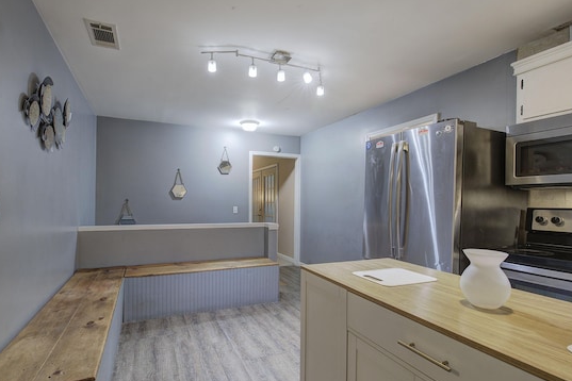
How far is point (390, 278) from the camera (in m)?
1.334
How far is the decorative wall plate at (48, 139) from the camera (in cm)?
200.0
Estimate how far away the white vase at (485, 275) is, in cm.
91.7
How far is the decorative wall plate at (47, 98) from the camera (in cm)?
190.8
